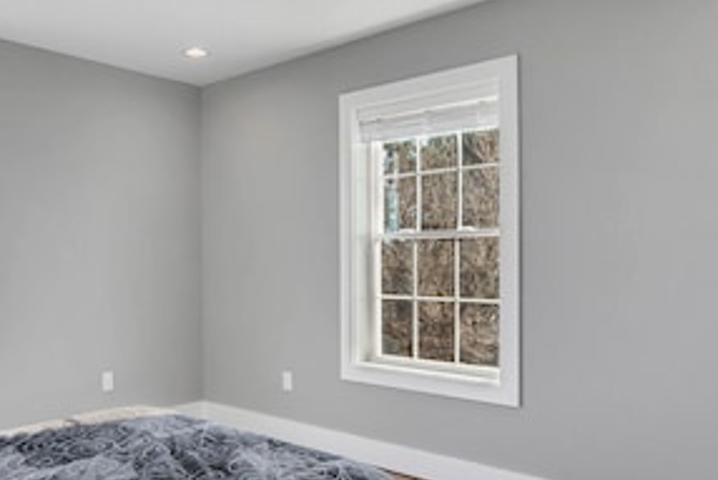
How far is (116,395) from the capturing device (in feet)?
14.0

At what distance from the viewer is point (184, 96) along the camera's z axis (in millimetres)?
4806

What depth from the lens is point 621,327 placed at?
10.5 feet

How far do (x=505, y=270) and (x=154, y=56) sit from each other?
2.52 metres

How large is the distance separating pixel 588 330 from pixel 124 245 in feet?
9.38

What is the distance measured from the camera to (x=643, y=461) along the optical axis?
314cm

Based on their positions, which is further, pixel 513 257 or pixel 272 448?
pixel 513 257

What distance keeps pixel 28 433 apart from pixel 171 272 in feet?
8.68

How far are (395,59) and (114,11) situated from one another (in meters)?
1.58

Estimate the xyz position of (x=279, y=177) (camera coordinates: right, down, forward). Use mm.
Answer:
(-552, -415, 4448)

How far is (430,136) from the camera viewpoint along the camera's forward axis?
13.0 feet

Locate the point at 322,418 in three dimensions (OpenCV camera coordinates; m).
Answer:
(-0.26, 1.12, 4.23)

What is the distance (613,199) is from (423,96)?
1.16m

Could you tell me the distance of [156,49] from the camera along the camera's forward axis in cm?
404

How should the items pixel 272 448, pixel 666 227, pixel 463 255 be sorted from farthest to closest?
pixel 463 255 → pixel 666 227 → pixel 272 448

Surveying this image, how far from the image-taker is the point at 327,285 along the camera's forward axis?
4215 mm

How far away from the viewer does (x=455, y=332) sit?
3868 mm

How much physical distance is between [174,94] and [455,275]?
2.40 m

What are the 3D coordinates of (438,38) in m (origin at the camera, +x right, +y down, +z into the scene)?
(0.39, -1.09, 3.79)

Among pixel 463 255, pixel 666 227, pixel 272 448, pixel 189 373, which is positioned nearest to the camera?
pixel 272 448

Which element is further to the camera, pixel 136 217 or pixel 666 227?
pixel 136 217

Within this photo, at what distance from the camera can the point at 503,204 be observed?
3509mm

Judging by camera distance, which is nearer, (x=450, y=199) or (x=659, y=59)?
(x=659, y=59)
